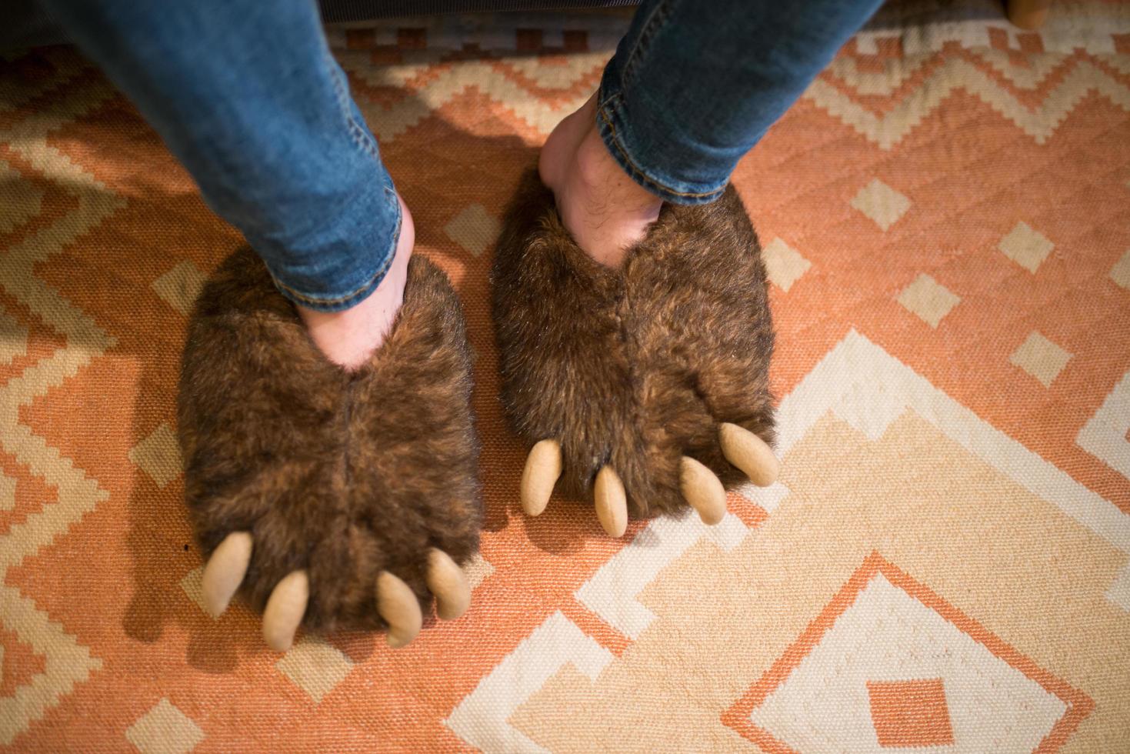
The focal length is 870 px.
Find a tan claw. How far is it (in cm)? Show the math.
Pixel: (286, 611)
Edge pixels: (274, 649), (298, 571)
Apparent size = √((298 - 274)² + (649 - 571)²) = 82 px
Physical size ≈ 5.8 cm
Depth = focal length × physical size / apparent size = 870 × 5.8 / 82 = 61.5 cm
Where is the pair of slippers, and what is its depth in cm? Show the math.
Pixel: (408, 428)
Edge pixels: (191, 505), (770, 320)
Apparent size = √((770 - 191)² + (505 - 320)²) = 608 px
Physical size ≈ 47.8 cm
Depth = focal length × physical size / apparent size = 870 × 47.8 / 608 = 68.4 cm
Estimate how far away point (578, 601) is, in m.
0.749
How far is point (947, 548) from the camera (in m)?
0.788
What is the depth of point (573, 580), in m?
0.755
